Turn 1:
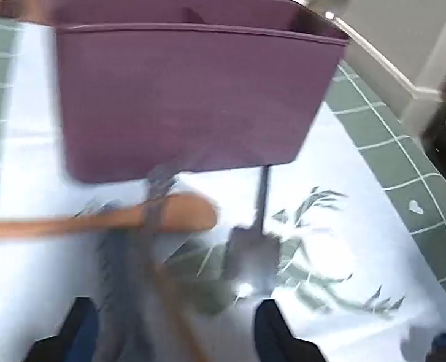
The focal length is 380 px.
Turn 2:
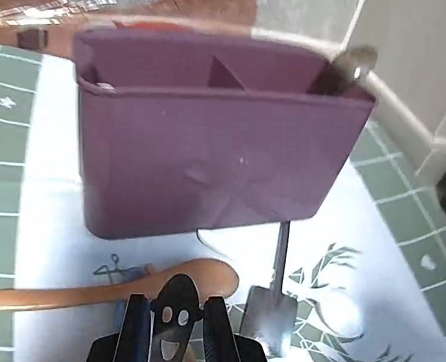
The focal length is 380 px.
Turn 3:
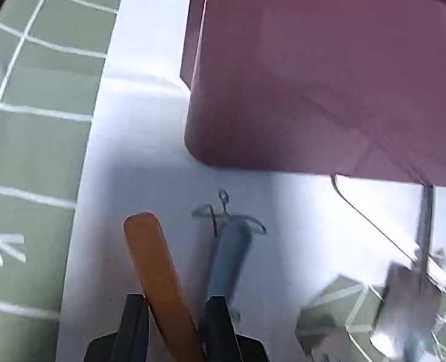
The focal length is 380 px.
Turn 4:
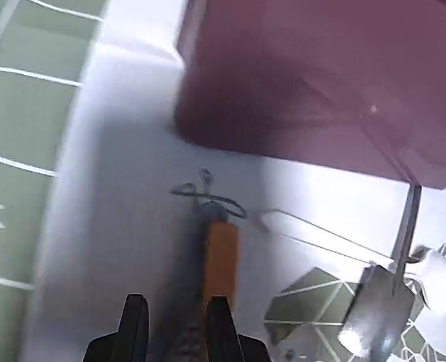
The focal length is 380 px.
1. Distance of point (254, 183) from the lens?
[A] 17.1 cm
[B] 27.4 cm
[A] 17.1 cm
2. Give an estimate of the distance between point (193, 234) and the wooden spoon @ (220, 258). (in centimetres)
1.6 cm
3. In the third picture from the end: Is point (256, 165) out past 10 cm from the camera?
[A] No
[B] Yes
[B] Yes
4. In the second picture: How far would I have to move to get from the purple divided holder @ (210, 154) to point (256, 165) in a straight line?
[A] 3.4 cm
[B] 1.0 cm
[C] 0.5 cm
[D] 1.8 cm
[A] 3.4 cm
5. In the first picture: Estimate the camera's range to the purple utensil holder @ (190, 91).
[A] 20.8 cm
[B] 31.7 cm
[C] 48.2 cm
[A] 20.8 cm
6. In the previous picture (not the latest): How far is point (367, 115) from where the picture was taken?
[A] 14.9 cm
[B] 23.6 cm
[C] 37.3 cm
[A] 14.9 cm
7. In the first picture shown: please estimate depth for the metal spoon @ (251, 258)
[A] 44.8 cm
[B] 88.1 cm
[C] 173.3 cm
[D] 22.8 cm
[D] 22.8 cm
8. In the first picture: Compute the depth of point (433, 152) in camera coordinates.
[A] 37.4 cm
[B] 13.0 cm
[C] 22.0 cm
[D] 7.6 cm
[A] 37.4 cm
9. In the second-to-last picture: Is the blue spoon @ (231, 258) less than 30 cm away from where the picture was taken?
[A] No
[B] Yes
[B] Yes
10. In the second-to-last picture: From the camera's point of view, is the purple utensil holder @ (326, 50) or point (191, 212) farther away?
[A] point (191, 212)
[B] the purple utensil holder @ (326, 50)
[A] point (191, 212)
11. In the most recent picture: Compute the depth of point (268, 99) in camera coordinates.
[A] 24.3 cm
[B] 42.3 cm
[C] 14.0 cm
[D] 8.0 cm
[C] 14.0 cm
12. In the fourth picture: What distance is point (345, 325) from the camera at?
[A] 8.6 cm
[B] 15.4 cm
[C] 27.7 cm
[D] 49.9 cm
[B] 15.4 cm
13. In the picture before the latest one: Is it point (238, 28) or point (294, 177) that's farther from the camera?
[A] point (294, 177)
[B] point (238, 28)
[A] point (294, 177)
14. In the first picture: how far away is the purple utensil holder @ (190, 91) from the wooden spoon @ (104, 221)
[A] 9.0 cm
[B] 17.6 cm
[A] 9.0 cm
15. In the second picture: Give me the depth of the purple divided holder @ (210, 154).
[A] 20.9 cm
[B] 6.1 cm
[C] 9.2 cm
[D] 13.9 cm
[A] 20.9 cm
